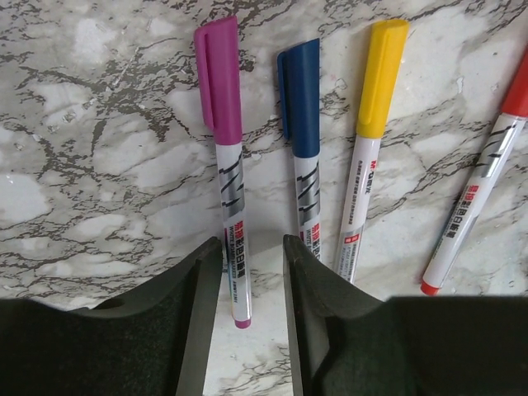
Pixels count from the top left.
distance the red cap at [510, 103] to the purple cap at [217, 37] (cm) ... 12
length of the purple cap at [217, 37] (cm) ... 4
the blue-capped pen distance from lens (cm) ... 11
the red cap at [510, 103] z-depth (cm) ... 13
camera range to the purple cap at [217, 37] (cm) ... 10
